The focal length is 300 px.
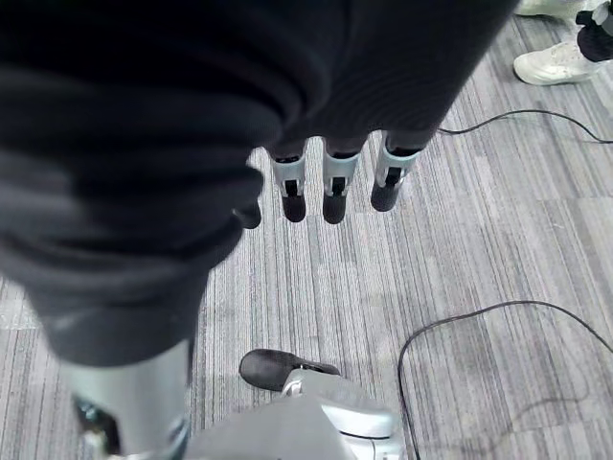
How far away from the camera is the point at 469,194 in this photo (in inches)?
28.83

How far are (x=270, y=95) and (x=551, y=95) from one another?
1142mm

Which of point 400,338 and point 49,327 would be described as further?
point 400,338

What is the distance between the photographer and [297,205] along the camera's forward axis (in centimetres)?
24.5

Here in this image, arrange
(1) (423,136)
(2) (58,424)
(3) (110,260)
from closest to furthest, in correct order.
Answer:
(3) (110,260), (1) (423,136), (2) (58,424)

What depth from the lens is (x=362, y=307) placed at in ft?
2.083

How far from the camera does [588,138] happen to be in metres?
0.789

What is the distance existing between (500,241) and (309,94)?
78.7cm

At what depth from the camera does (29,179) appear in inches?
1.85

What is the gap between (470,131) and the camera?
2.619 ft

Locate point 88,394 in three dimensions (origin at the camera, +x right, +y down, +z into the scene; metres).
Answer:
(-0.045, 0.033, 0.066)

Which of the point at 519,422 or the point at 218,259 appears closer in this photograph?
the point at 218,259

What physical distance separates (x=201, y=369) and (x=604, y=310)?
34.28 inches

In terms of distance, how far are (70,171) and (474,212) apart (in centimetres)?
82.0

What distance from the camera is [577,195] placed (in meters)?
0.734

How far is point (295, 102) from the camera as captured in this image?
0.067 meters

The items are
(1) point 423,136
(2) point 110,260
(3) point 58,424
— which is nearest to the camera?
(2) point 110,260

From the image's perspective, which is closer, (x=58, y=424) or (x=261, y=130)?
(x=261, y=130)

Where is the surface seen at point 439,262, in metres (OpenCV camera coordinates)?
(0.329, 0.038, 0.673)

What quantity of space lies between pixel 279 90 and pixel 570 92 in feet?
3.890

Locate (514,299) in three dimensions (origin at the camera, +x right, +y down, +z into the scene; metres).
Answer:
(0.484, 0.118, 0.653)

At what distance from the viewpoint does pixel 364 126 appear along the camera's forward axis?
0.090m

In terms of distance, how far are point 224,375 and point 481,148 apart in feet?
2.707
